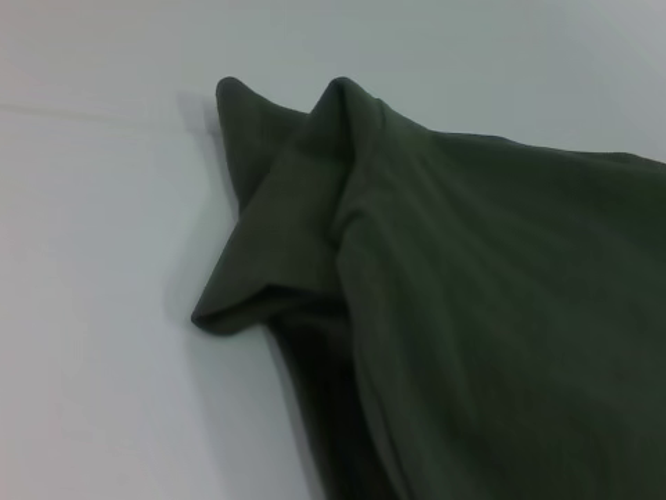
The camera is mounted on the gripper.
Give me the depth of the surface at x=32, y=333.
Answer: 22.4 cm
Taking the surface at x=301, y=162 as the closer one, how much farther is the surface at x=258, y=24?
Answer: 10.8 cm
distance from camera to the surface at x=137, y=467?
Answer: 20.5 cm
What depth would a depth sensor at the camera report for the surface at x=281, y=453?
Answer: 22.1 cm
